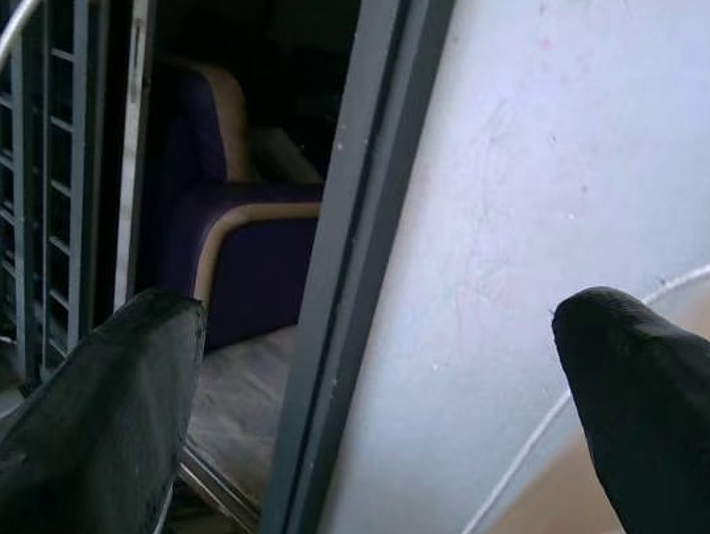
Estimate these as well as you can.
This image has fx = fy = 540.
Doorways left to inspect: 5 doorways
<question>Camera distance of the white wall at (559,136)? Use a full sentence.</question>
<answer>From the lens, the white wall at (559,136) is about 50.2 centimetres away.</answer>
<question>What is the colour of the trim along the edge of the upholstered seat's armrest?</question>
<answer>The trim is beige.</answer>
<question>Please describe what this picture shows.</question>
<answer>The picture shows a tilted view past two dark gripper fingers of a pale wall beside a grey-framed doorway, through which a dark purple upholstered seat with beige trim is visible in a dim room, with a metal grille at the left.</answer>
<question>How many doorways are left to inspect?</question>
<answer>There are 5 doorways left to inspect.</answer>
